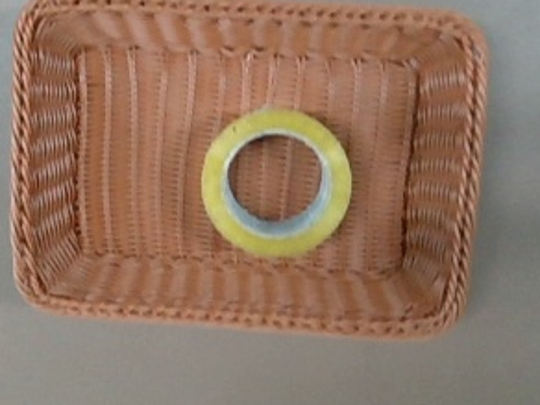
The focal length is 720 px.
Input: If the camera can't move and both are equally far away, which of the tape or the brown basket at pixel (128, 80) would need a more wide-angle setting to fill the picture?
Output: the brown basket
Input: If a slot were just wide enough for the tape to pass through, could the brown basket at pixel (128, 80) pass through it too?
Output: no
